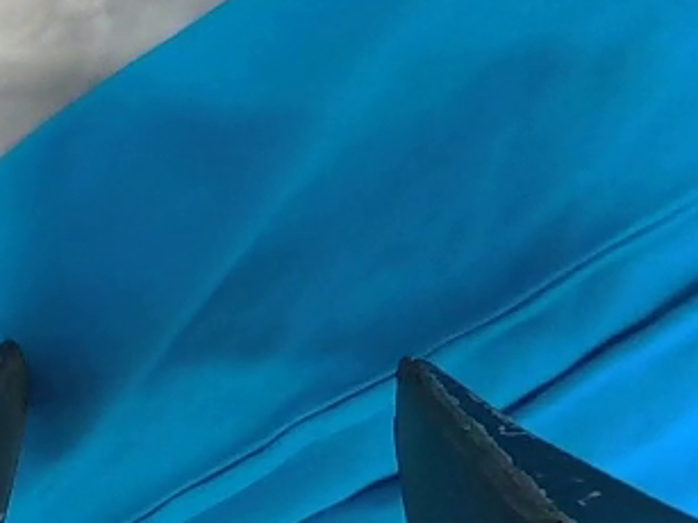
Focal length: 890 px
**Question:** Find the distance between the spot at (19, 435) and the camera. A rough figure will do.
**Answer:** roughly 143 mm

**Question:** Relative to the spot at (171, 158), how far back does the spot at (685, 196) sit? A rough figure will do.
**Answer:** roughly 30 mm

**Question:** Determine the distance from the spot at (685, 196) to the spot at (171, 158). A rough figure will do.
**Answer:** roughly 93 mm

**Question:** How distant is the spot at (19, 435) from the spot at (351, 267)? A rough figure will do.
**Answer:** roughly 64 mm

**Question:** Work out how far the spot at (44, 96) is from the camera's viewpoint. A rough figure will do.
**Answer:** roughly 132 mm

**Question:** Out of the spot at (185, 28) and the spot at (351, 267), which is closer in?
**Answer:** the spot at (185, 28)

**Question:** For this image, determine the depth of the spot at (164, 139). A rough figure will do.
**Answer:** roughly 137 mm

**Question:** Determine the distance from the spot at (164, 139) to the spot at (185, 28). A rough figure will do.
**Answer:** roughly 17 mm

